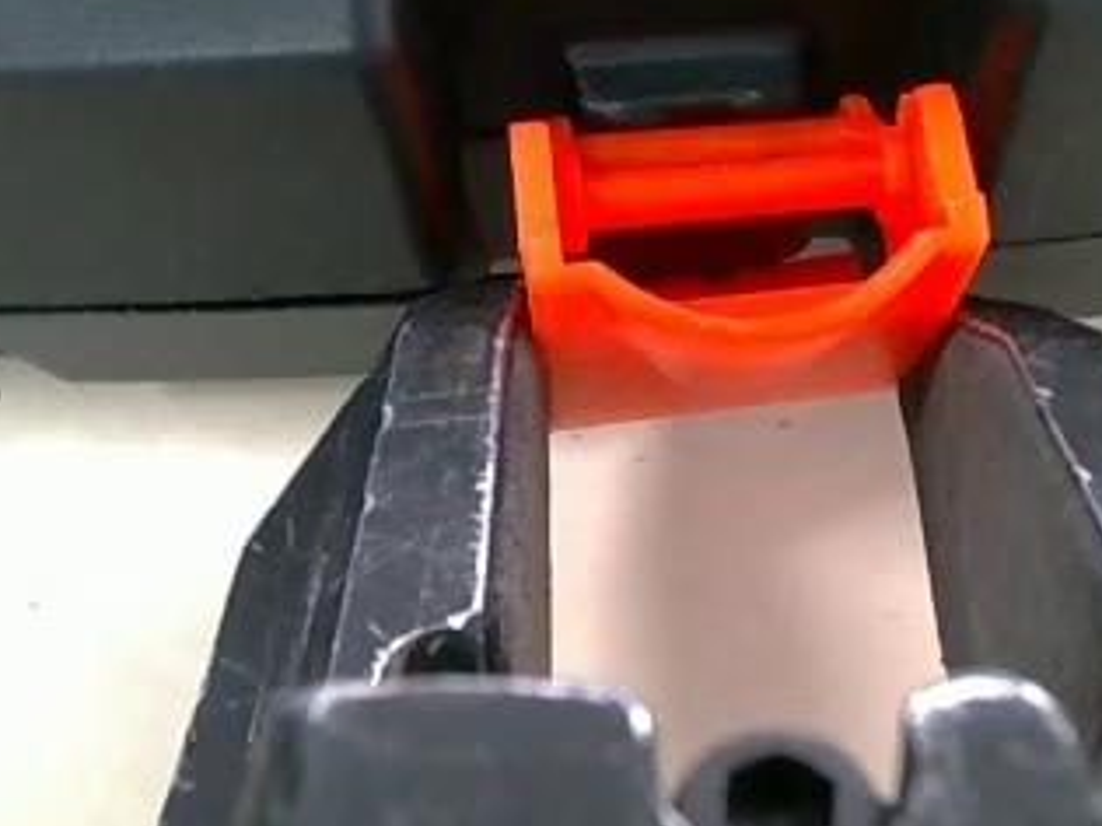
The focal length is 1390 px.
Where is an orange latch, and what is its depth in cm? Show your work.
Position in the image: (827, 327)
Edges: (526, 277), (984, 223)
Size in the image = sqrt((984 - 526)^2 + (277 - 223)^2) = 461 px
Actual size ≈ 2.8 cm
Distance = focal length * actual size / size in the image = 1390 * 2.8 / 461 = 8.4 cm
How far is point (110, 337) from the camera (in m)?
0.11
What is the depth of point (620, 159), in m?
0.09
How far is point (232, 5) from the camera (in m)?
0.07
